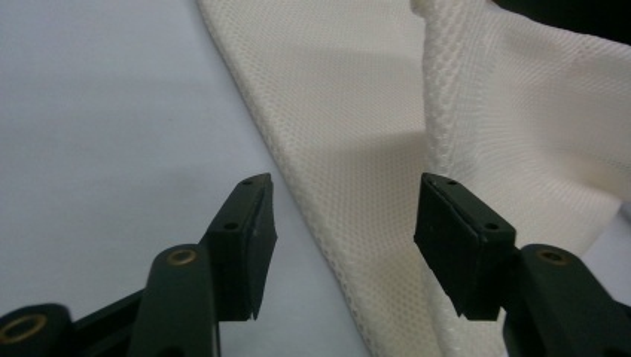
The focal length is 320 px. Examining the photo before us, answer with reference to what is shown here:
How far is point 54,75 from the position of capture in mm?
138

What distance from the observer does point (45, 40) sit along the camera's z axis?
142mm

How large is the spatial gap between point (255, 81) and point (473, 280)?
0.15 metres

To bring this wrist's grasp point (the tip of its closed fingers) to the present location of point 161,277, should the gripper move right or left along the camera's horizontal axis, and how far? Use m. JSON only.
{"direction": "left", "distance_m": 0.040}

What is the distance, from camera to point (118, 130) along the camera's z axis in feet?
0.47

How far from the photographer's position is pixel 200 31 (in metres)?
0.19

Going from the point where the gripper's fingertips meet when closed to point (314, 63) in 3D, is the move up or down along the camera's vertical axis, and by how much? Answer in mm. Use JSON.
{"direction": "up", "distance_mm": 82}

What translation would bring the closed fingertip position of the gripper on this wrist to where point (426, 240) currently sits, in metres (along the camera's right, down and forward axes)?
(0.022, 0.010, -0.022)

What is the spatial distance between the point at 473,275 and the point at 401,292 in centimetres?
7.9

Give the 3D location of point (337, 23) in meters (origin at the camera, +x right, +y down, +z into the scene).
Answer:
(0.015, -0.113, 0.233)

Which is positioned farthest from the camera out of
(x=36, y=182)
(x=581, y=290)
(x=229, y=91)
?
(x=229, y=91)

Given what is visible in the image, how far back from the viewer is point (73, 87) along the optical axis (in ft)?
0.46

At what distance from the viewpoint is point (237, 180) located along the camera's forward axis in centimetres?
15.8

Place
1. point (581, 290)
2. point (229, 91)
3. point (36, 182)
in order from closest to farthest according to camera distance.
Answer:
point (581, 290)
point (36, 182)
point (229, 91)

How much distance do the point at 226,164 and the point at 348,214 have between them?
0.215 ft

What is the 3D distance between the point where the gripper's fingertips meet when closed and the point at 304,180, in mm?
53

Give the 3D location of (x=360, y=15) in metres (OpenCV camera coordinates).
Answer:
(0.035, -0.127, 0.250)

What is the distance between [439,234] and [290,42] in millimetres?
165

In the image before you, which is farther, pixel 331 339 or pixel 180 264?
pixel 331 339

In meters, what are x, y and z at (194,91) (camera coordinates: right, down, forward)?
(-0.064, -0.046, 0.170)

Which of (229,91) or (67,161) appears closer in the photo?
(67,161)

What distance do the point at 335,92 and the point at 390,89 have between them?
0.159 ft

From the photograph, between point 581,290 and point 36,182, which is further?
point 36,182

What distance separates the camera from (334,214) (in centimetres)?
16.1

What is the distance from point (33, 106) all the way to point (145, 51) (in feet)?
0.19

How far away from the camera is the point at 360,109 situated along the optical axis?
0.676 feet

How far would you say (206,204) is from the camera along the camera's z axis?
0.477ft
